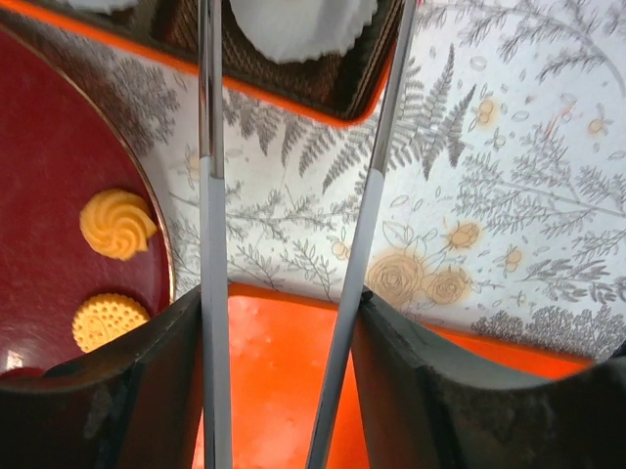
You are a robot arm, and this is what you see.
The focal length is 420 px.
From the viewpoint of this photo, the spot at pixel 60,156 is 224 mm away.
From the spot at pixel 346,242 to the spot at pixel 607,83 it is 191 mm.
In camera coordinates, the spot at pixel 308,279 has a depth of 285 mm.
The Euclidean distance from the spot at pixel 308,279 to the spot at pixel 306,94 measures 120 mm.
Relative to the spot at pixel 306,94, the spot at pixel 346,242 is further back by 53 mm.
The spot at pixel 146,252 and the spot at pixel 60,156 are 72 mm apart.
